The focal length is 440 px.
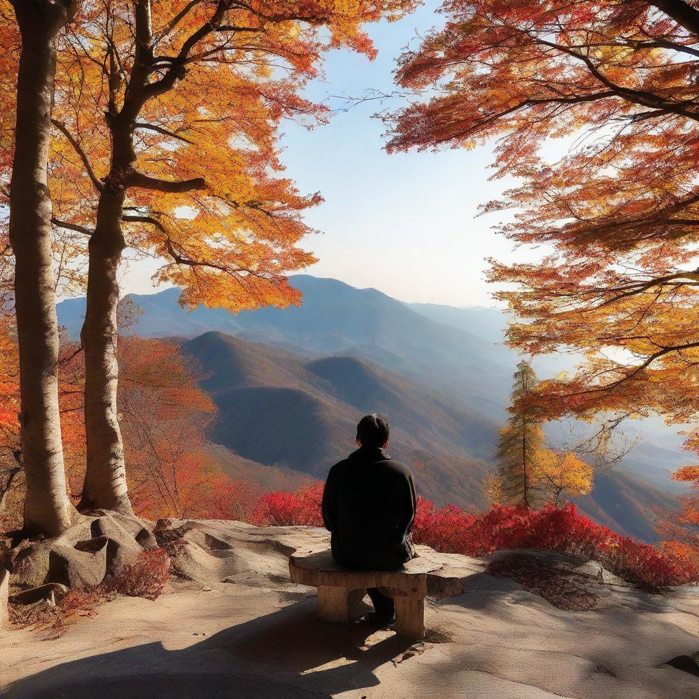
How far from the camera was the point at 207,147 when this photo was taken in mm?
7219

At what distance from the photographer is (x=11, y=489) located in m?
13.2

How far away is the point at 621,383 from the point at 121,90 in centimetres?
990

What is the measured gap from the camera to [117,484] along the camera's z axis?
6098 millimetres

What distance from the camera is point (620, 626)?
4.61 m

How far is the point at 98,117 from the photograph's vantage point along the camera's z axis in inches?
283

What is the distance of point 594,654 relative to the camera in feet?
11.9

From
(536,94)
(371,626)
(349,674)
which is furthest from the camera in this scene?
(536,94)

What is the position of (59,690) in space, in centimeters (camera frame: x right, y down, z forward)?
(-153, 180, 229)

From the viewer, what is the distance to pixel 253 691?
2.33m

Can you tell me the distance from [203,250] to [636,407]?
847cm

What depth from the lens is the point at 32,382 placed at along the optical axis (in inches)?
179

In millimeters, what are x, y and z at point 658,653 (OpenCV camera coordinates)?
(2726, 2684, 3844)

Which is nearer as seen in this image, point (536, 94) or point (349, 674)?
point (349, 674)

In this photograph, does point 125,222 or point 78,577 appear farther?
point 125,222

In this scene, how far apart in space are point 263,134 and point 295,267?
2.41 metres

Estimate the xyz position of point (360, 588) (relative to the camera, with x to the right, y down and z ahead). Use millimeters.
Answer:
(90, 1906, 3469)

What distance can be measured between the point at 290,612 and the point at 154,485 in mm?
24582

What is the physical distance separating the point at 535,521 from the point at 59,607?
24.7 feet

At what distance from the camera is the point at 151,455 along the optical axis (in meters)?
23.0

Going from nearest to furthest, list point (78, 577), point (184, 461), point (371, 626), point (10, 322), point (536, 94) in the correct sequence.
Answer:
point (371, 626), point (78, 577), point (536, 94), point (10, 322), point (184, 461)

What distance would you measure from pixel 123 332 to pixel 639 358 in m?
21.2

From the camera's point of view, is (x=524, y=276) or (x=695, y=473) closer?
(x=524, y=276)
